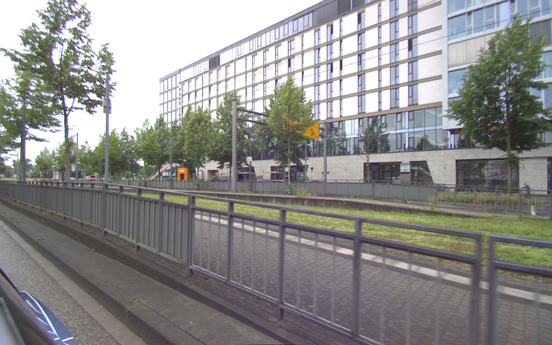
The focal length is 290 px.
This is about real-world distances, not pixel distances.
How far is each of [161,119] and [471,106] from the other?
4810 centimetres

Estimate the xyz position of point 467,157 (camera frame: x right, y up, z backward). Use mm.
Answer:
(21949, 1575, -32191)

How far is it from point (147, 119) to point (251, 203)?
2132cm

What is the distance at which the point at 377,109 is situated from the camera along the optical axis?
1540 inches

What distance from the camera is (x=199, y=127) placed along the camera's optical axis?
22.6 metres

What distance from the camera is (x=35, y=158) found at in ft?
208

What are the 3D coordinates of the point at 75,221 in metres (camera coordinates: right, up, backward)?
(-4.79, -1.19, -7.00)

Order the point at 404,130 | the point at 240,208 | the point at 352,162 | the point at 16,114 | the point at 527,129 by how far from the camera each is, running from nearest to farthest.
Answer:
the point at 240,208 < the point at 16,114 < the point at 527,129 < the point at 404,130 < the point at 352,162

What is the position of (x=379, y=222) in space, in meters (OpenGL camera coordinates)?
(3.19, -1.46, -8.49)

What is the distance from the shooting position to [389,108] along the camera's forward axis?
38097mm

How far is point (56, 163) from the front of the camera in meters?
57.8

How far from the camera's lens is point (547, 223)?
7.98m

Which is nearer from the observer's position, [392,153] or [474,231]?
[474,231]

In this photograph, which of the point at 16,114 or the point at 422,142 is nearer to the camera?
the point at 16,114

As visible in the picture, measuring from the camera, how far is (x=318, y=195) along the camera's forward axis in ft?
55.0

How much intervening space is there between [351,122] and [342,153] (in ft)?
14.8

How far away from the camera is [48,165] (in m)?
56.2

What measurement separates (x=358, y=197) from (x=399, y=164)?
1083 inches

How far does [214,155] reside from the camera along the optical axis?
3858 centimetres

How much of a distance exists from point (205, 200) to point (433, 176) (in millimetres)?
28764

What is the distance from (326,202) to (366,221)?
4.20m

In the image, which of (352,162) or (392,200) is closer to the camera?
(392,200)

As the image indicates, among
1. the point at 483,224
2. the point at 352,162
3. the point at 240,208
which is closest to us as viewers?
the point at 483,224
